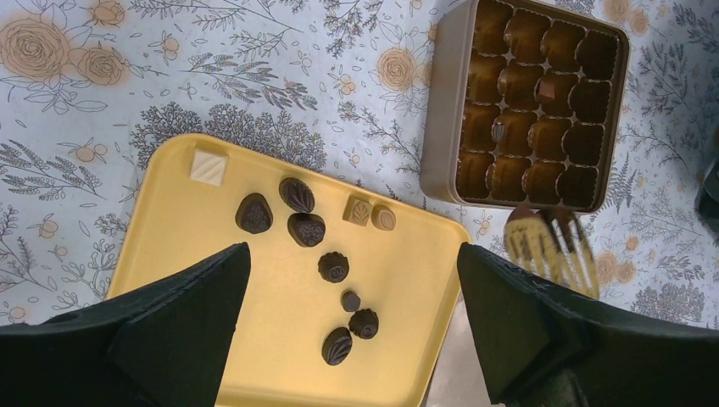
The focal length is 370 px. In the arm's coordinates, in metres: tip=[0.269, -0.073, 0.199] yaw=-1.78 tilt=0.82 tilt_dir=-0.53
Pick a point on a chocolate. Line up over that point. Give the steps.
Chocolate: at (305, 224)
Going straight down, the gripper lands at: (291, 209)
Gap right in the image ≈ 0.012 m
Gap up in the image ≈ -0.013 m
Image right, in the arm's axes = (cos(yaw), sin(yaw)) = (cos(-1.78), sin(-1.78)) = (-0.208, -0.978)
Image up, in the arm's axes = (-sin(yaw), cos(yaw)) = (0.978, -0.208)
Move = gap right × image right + gap up × image up = 0.012 × (-0.208, -0.978) + (-0.013) × (0.978, -0.208) = (-0.015, -0.009) m
New position = tip + move = (0.269, -0.073) + (-0.015, -0.009) = (0.254, -0.082) m
Distance to move = √((-0.015)² + (-0.009)²) = 0.017 m
Lined up before the move (within 0.02 m)? 0.017 < 0.02, so yes
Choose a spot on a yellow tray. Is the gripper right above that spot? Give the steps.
Yellow tray: at (403, 280)
Going straight down, the gripper lands at: (291, 209)
Gap right in the image ≈ 0.113 m
Gap up in the image ≈ -0.077 m
Image right, in the arm's axes = (cos(yaw), sin(yaw)) = (cos(-1.78), sin(-1.78)) = (-0.208, -0.978)
Image up, in the arm's axes = (-sin(yaw), cos(yaw)) = (0.978, -0.208)
Move = gap right × image right + gap up × image up = 0.113 × (-0.208, -0.978) + (-0.077) × (0.978, -0.208) = (-0.099, -0.094) m
New position = tip + move = (0.269, -0.073) + (-0.099, -0.094) = (0.170, -0.167) m
Distance to move = √((-0.099)² + (-0.094)²) = 0.137 m
Lined up (within 0.02 m)? 0.137 ≥ 0.02, so no
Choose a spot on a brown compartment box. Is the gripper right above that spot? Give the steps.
Brown compartment box: at (553, 54)
Going straight down, the gripper lands at: (291, 209)
Gap right in the image ≈ 0.246 m
Gap up in the image ≈ 0.145 m
Image right, in the arm's axes = (cos(yaw), sin(yaw)) = (cos(-1.78), sin(-1.78)) = (-0.208, -0.978)
Image up, in the arm's axes = (-sin(yaw), cos(yaw)) = (0.978, -0.208)
Move = gap right × image right + gap up × image up = 0.246 × (-0.208, -0.978) + 0.145 × (0.978, -0.208) = (0.091, -0.271) m
New position = tip + move = (0.269, -0.073) + (0.091, -0.271) = (0.360, -0.344) m
Distance to move = √(0.091² + (-0.271)²) = 0.286 m
Lined up (within 0.02 m)? 0.286 ≥ 0.02, so no
